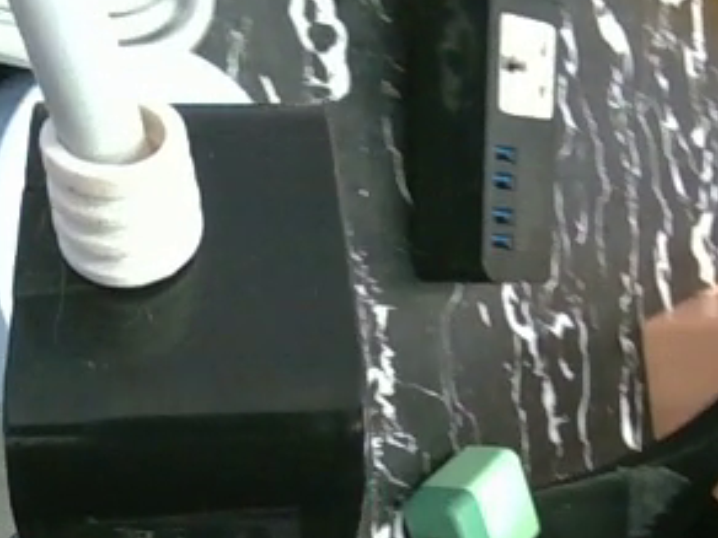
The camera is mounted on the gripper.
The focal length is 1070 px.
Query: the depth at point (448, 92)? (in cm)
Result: Around 40.1 cm.
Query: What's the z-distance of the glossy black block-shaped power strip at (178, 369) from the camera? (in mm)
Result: Estimated at 93 mm.
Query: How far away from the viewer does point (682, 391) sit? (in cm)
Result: The depth is 54.8 cm.
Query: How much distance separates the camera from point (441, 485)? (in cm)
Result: 39.3 cm or so.
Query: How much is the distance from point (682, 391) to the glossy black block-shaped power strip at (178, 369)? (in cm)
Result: 49.0 cm
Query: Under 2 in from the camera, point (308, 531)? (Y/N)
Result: N
